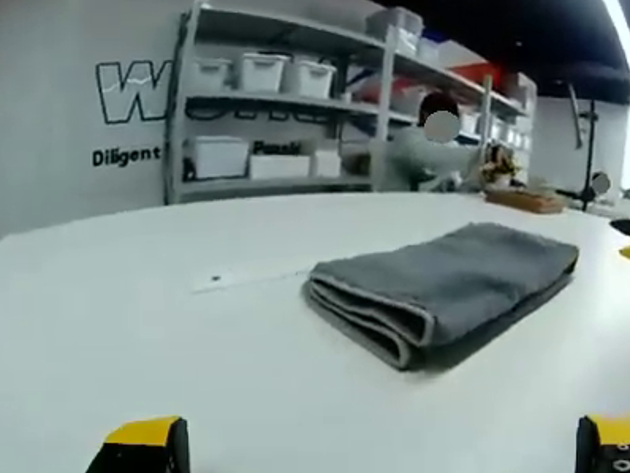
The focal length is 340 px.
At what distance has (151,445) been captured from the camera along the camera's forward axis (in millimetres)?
74

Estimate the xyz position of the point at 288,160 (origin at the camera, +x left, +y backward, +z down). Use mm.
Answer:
(203, -2444, -559)

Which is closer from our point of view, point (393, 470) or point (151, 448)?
point (151, 448)

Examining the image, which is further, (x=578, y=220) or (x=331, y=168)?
(x=331, y=168)

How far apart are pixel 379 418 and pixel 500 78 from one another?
561.2 cm

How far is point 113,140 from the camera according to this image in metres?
2.05

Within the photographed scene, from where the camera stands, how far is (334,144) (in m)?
2.85

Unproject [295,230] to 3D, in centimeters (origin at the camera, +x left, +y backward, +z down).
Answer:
(3.4, -56.7, -1.1)

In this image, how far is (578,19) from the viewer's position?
2.29 metres

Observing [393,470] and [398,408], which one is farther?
[398,408]

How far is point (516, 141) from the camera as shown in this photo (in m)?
3.63

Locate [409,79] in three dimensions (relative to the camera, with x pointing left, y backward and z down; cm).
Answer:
(-94.4, -329.7, -174.1)

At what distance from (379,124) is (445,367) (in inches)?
97.47

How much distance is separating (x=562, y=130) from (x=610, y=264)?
598.6 centimetres

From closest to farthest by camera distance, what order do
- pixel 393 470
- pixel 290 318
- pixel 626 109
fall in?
1. pixel 393 470
2. pixel 290 318
3. pixel 626 109

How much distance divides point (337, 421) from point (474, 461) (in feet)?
0.23

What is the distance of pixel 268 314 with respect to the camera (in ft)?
0.87

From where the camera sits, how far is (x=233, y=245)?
462 millimetres

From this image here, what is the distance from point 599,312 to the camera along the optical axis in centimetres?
25.0

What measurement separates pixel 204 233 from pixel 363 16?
3291 mm

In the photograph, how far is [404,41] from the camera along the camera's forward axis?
8.166ft

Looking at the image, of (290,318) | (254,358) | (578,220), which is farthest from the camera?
(578,220)

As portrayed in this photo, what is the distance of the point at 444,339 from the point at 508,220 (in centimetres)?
76.8
